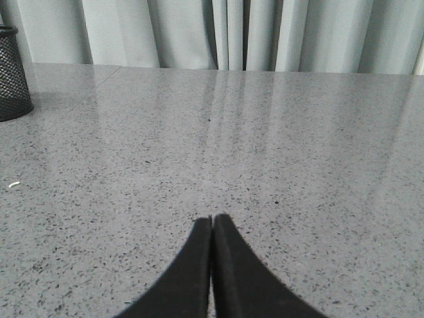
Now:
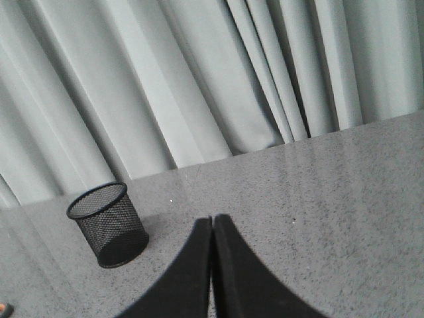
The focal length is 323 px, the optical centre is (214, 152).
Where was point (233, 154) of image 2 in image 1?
[161, 66]
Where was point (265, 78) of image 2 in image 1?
out of view
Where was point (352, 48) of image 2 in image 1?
out of view
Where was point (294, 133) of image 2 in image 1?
[231, 63]
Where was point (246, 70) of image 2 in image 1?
out of view
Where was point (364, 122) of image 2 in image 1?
[299, 70]
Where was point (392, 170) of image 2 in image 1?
[315, 104]
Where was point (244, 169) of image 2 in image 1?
[169, 79]
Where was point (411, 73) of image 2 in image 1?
[356, 31]
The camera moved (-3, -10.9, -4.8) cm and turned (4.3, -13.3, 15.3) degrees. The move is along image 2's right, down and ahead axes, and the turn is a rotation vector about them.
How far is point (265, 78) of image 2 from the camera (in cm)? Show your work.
In image 1: out of view, so can't triangulate
Depth by eye ≈ 62.7 cm
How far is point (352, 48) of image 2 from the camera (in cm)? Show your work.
In image 1: out of view, so can't triangulate
Depth by eye ≈ 60.0 cm
